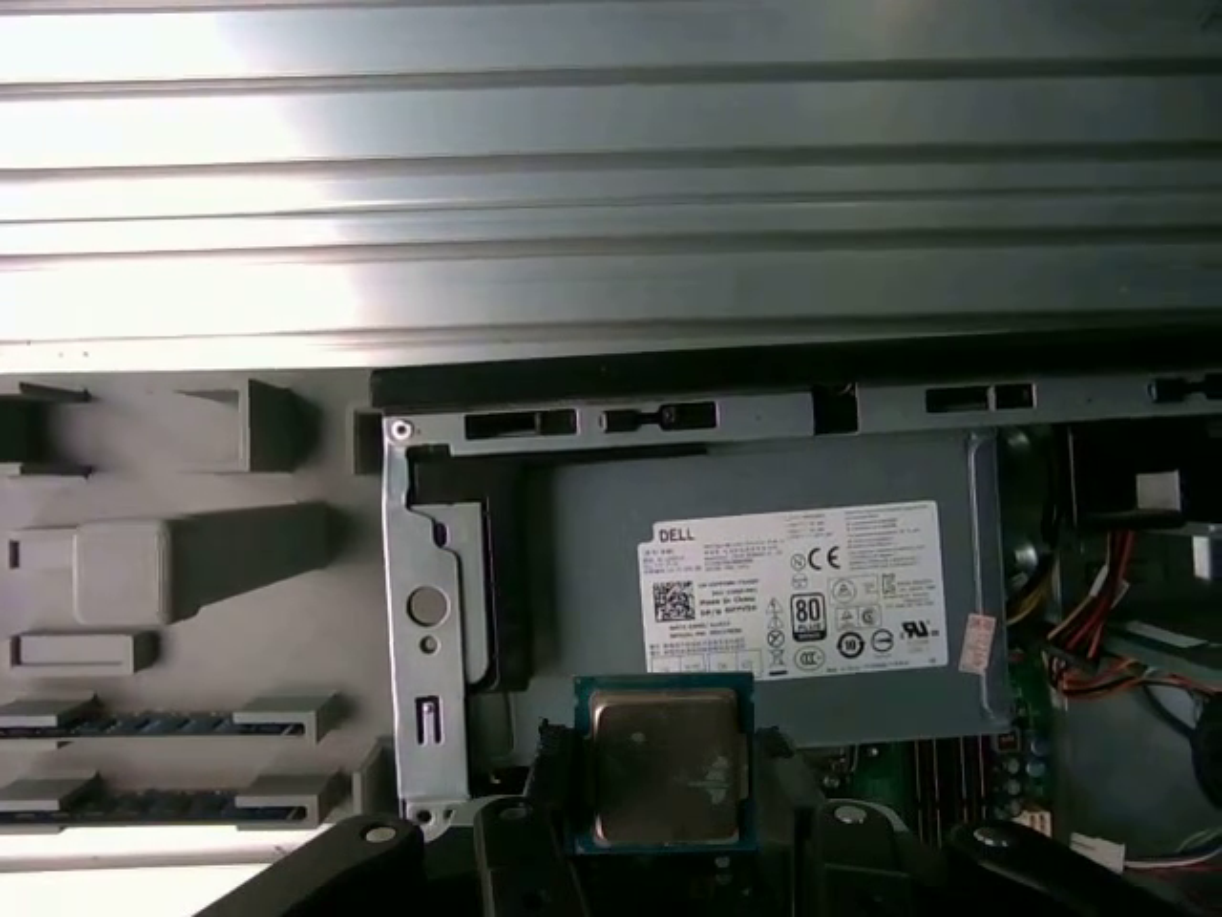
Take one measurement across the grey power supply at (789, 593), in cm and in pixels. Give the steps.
Physical size: about 11.5 cm
Edges: (553, 608), (1001, 581)
Size in pixels = sqrt((1001 - 553)^2 + (608 - 581)^2) = 449 px
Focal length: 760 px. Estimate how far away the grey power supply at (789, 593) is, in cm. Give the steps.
Distance from the camera = focal length * physical size / size in pixels = 760 * 11.5 / 449 = 19.5 cm
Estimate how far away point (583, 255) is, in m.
0.35
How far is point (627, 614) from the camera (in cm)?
19.1
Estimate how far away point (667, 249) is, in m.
0.35
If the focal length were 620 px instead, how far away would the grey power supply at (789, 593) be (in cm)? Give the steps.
Distance from the camera = focal length * physical size / size in pixels = 620 * 11.5 / 449 = 15.9 cm
